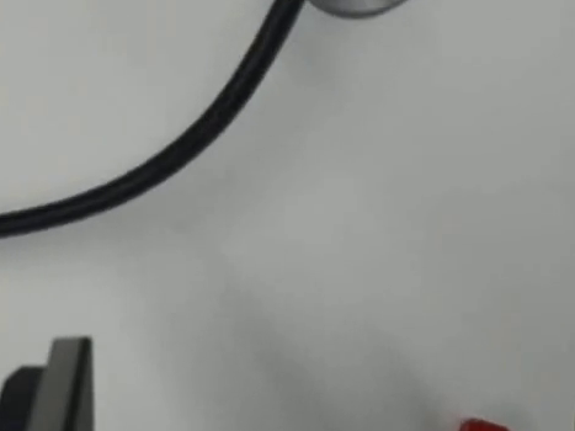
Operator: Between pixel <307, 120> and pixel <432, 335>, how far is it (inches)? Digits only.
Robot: 2.8
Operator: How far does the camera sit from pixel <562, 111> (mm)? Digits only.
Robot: 262
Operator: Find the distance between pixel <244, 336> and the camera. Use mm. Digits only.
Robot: 255
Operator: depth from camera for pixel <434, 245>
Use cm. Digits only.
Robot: 25.8
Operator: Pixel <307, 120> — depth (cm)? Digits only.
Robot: 26.3
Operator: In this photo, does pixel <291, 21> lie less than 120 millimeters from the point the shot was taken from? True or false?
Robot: false
